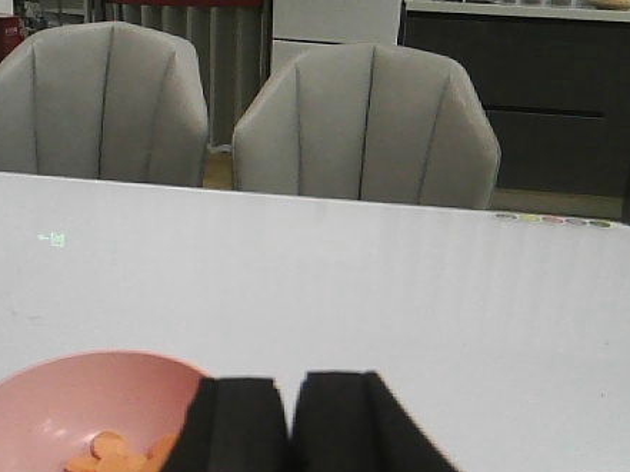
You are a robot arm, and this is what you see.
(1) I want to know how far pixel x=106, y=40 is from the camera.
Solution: 1.41 metres
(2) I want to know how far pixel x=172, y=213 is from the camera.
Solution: 0.84 metres
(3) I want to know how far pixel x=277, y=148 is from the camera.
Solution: 1.30 metres
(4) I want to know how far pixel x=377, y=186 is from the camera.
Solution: 1.35 metres
